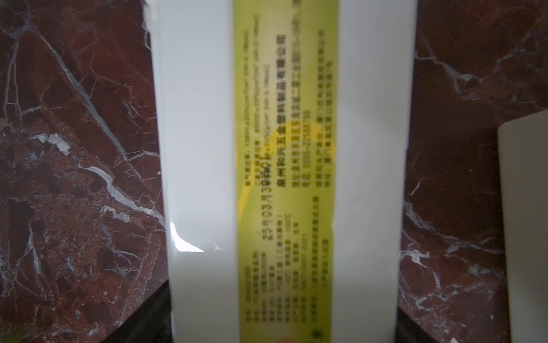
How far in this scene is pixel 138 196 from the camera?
20.4 centimetres

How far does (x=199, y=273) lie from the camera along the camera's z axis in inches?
2.48

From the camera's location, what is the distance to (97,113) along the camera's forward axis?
215mm

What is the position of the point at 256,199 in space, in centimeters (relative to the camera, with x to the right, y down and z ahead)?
(-0.4, 0.8, 6.1)

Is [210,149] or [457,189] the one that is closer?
[210,149]

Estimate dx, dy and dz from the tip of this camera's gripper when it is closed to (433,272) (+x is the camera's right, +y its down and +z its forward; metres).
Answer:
(0.146, 0.031, 0.074)

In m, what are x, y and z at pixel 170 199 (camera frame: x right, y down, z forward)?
(-0.031, 0.008, 0.061)

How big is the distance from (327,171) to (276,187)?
0.055 ft

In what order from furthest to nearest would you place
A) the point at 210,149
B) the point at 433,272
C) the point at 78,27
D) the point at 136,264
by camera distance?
the point at 78,27
the point at 136,264
the point at 433,272
the point at 210,149

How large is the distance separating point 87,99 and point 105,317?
0.223 meters

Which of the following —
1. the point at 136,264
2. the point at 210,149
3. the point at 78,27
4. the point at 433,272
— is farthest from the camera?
the point at 78,27

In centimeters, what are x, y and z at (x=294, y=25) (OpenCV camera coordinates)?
(0.8, -4.0, 5.6)

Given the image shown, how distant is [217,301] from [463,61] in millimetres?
263

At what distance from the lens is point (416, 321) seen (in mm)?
169

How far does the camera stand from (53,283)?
211 mm

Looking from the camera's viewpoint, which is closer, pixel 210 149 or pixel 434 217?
pixel 210 149

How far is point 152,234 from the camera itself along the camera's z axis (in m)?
0.200

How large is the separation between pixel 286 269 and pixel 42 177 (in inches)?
12.06

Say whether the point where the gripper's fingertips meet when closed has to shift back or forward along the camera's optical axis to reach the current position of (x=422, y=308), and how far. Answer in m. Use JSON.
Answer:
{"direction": "forward", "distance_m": 0.074}

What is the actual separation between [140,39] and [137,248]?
21.3cm

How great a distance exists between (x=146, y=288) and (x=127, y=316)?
0.034m

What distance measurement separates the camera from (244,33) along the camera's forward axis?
0.186 ft

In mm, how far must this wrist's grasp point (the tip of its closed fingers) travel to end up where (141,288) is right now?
178

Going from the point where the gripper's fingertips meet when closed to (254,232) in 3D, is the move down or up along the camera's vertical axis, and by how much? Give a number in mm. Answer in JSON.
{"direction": "up", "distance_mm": 33}

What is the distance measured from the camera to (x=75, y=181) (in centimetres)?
21.4

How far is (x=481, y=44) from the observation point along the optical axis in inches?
6.87

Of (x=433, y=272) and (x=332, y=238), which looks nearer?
(x=332, y=238)
